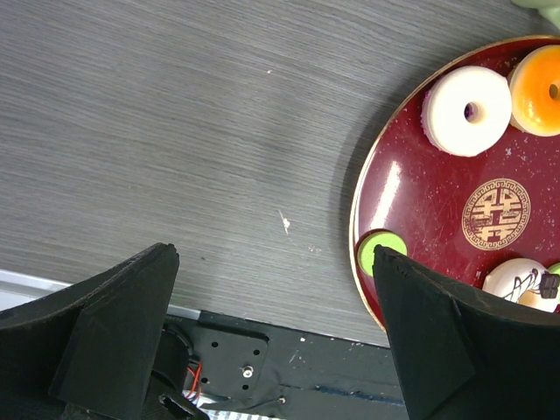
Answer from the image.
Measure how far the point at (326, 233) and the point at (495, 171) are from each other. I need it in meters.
roughly 0.164 m
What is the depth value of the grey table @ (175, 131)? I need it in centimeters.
Roughly 27.5 cm from the viewpoint.
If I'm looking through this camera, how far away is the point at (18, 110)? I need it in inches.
Roughly 10.2 in from the viewpoint.
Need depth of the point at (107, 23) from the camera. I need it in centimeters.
Around 25.1 cm.
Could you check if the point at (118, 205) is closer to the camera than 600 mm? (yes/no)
Yes
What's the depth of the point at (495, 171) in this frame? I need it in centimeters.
Approximately 31.0 cm.
